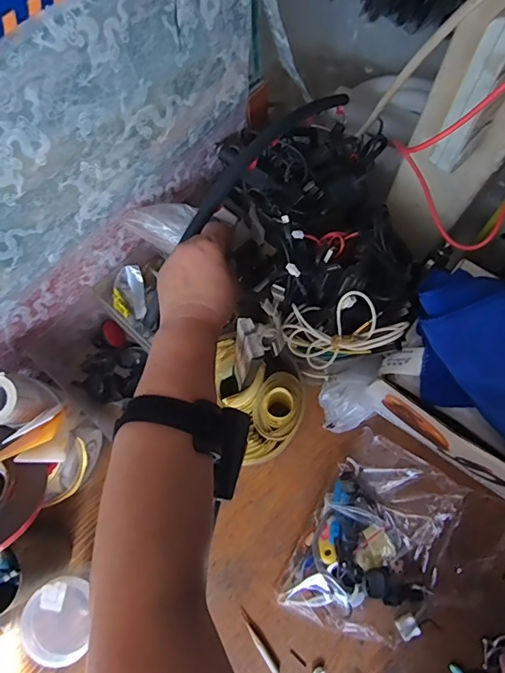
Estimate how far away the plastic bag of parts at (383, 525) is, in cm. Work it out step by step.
Endpoints: (418, 456), (336, 631)
Physical size ≈ 19.8 cm
Apparent size = sqrt((418 - 336)^2 + (631 - 456)^2) = 193 px
Focal length ≈ 450 px
Depth = focal length * physical size / apparent size = 450 * 19.8 / 193 = 46.2 cm
